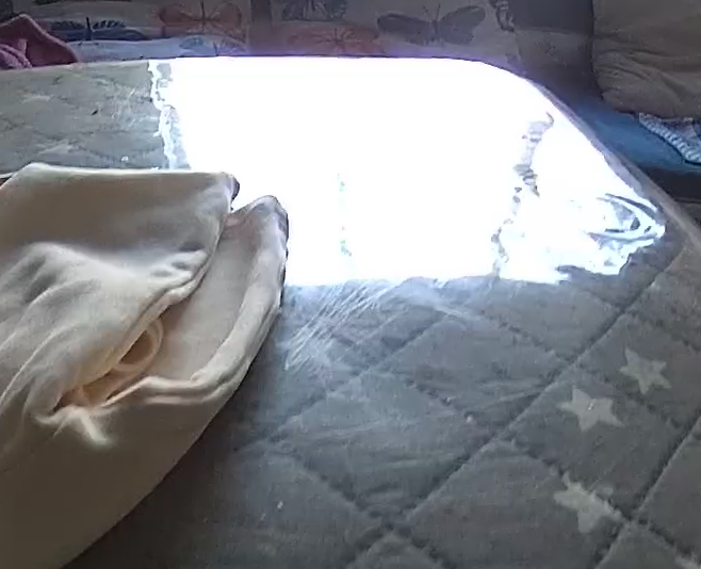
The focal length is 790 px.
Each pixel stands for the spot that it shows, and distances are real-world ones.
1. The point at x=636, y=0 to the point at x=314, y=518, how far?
81.0 inches
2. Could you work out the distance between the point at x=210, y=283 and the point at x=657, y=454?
6.5 inches
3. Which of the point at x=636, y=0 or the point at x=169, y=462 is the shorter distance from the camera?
the point at x=169, y=462
